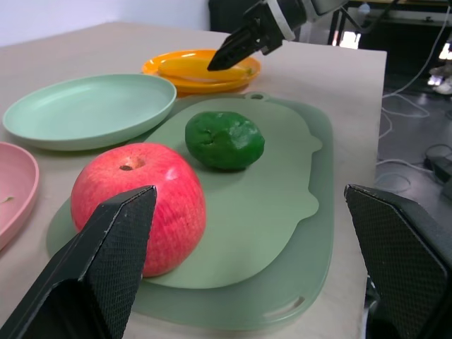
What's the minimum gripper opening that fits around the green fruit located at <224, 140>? 7.0 centimetres
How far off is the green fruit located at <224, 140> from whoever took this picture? 23.3 centimetres
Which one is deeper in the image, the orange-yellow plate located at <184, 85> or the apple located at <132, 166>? the orange-yellow plate
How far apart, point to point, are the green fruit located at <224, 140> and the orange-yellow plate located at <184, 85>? 19.5 centimetres
